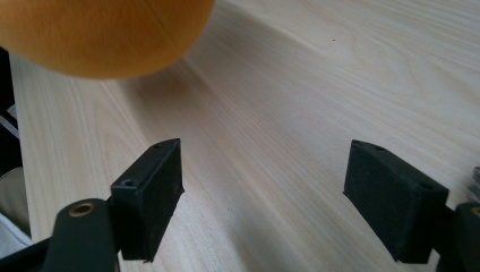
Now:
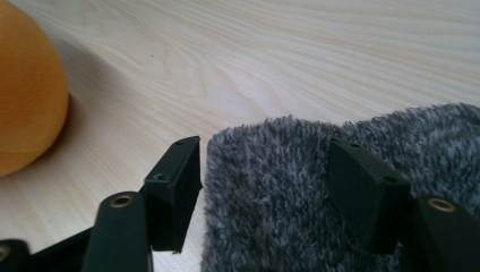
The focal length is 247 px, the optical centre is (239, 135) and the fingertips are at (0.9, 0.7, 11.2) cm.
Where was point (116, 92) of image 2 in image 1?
[291, 74]
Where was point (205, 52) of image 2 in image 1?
[410, 44]
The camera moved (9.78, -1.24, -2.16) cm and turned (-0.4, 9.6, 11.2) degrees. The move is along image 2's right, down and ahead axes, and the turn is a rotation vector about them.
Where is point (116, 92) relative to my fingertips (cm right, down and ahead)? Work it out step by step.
Match in image 1: (291, 74)
Lens distortion: small
Corrected for the turn = (291, 74) rotated by (0.4, -9.6, -11.2) degrees = (236, 68)
Disparity in x = 236 − 116 = 120 px
Pixels from centre = 236 − 239 = -3 px
Depth = (focal length × move right − pixels from centre × move ahead) / disparity = (247 × 9.78 − (-3) × (-2.16)) / 120 = (2415.66 − 6.48) / 120 = 2409.18 / 120 = 20.1 cm
Right of the camera ≈ -10.2 cm
Down from the camera ≈ -3.6 cm
From the fingertips = (right, down, depth) − fingertips = (-10.2, -3.6, 20.1) − (0.9, 0.7, 11.2) = (-11.1, -4.3, 8.9) cm
If I closed now, would that point be between the fingertips? no
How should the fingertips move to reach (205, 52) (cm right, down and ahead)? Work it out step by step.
Match in image 1: (410, 44)
Lens distortion: small
Corrected for the turn = (410, 44) rotated by (0.4, -9.6, -11.2) degrees = (337, 25)
Disparity in x = 337 − 205 = 132 px
Pixels from centre = 337 − 239 = 98 px
Depth = (focal length × move right − pixels from centre × move ahead) / disparity = (247 × 9.78 − 98 × (-2.16)) / 132 = (2415.66 − (-211.68)) / 132 = 2627.34 / 132 = 19.9 cm
Right of the camera = (x − centre x) × depth / focal length = (205 − 239) × 19.9 / 247 = -2.7 cm
Down from the camera = (y − centre y) × depth / focal length = (52 − 135) × 19.9 / 247 = -6.7 cm
From the fingertips = (right, down, depth) − fingertips = (-2.7, -6.7, 19.9) − (0.9, 0.7, 11.2) = (-3.6, -7.4, 8.7) cm
If I closed now, would that point be between the fingertips? no
